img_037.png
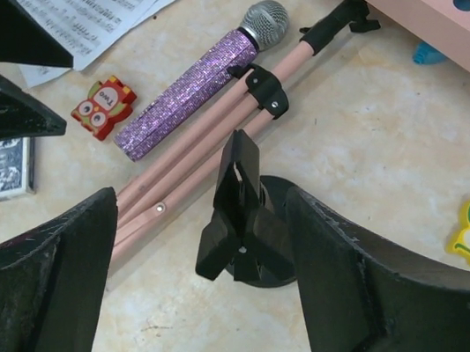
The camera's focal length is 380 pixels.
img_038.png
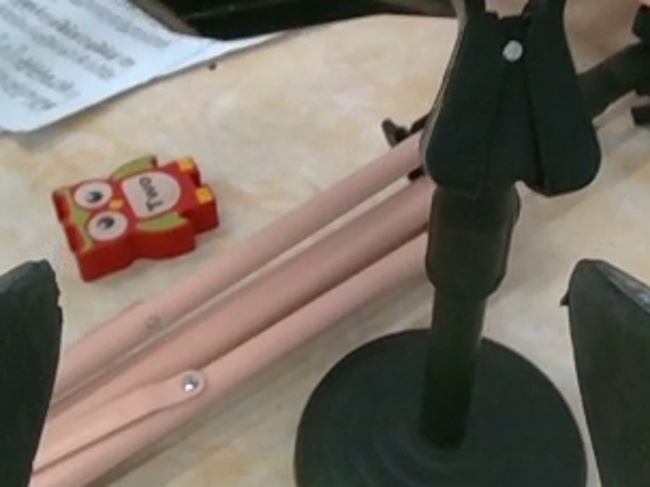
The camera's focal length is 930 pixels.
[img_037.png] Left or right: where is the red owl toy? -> Left
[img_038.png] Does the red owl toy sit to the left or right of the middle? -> Left
